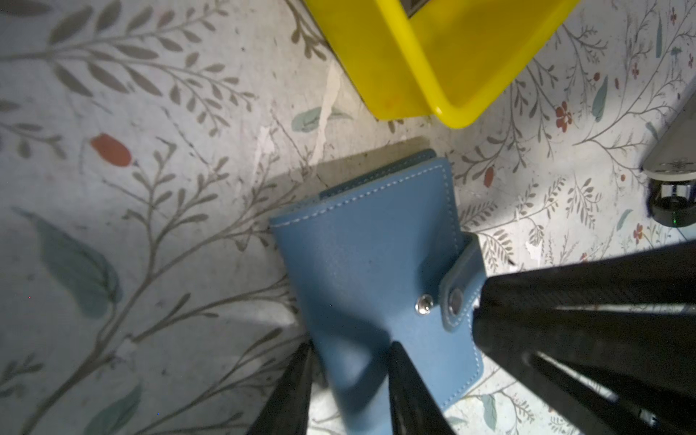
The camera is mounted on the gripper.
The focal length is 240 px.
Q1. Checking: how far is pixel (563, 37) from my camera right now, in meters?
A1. ~0.151 m

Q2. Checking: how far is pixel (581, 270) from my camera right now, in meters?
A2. ~0.062 m

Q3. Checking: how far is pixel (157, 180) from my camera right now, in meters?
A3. ~0.073 m

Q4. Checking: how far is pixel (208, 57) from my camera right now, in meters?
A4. ~0.075 m

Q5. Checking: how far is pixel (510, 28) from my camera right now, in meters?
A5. ~0.087 m

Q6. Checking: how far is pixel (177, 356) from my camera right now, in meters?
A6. ~0.079 m

